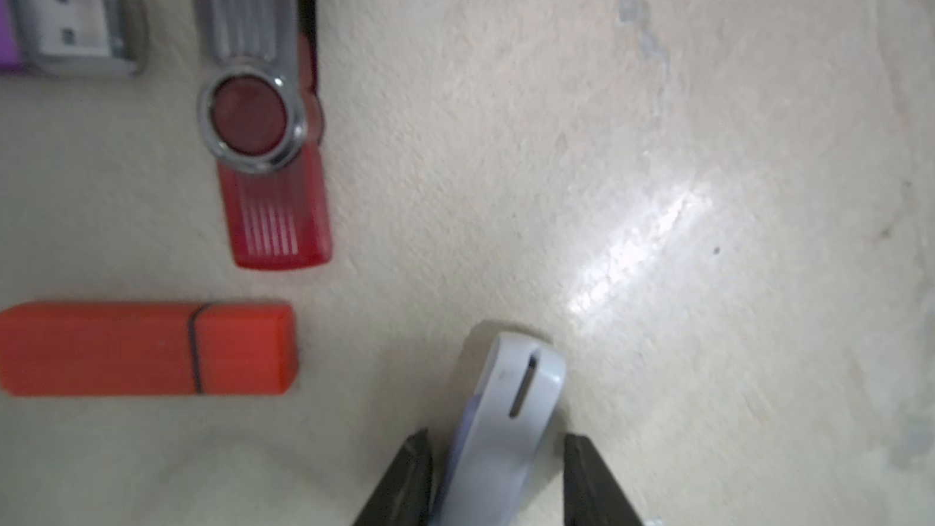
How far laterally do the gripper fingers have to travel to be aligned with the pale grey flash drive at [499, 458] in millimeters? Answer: 1 mm left
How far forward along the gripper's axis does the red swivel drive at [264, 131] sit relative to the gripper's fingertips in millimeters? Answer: 8 mm
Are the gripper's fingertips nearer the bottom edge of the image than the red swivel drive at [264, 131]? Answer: yes
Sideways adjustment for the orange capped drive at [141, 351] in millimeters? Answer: 68 mm left
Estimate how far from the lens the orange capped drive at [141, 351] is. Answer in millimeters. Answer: 75 mm
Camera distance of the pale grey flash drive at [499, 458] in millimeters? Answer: 84 mm
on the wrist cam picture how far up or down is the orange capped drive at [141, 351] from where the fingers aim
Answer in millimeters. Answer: 35 mm up
